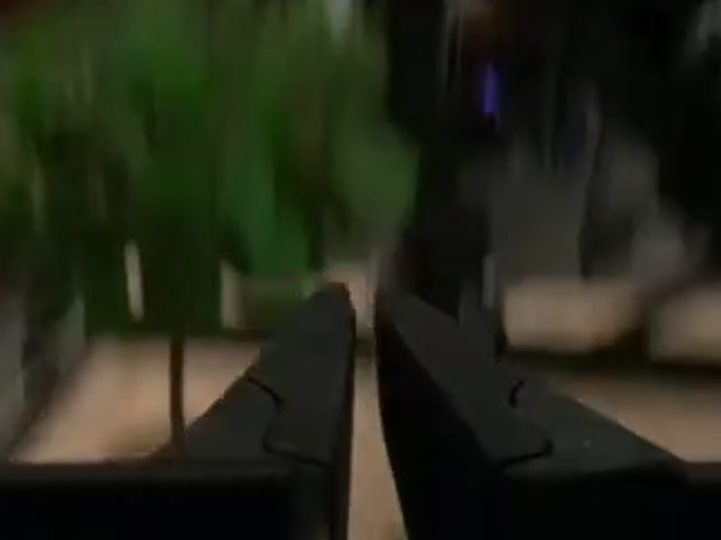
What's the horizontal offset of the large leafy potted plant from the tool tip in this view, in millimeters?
left by 61
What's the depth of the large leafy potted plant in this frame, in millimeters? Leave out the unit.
286
